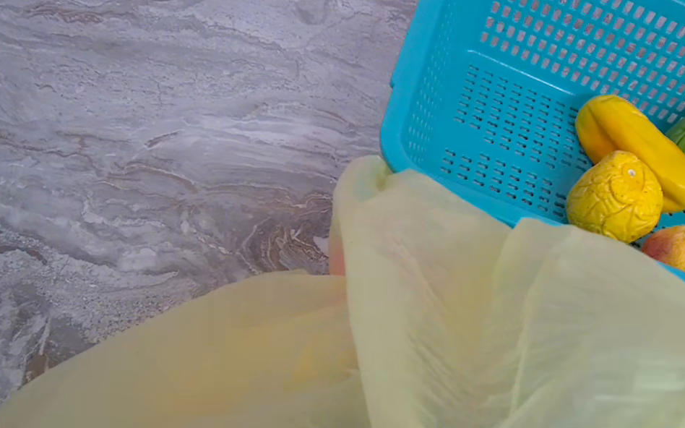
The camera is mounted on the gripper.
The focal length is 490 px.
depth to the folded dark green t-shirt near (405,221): not in frame
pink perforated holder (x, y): no pink perforated holder in view
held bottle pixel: no held bottle visible
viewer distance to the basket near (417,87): 33cm
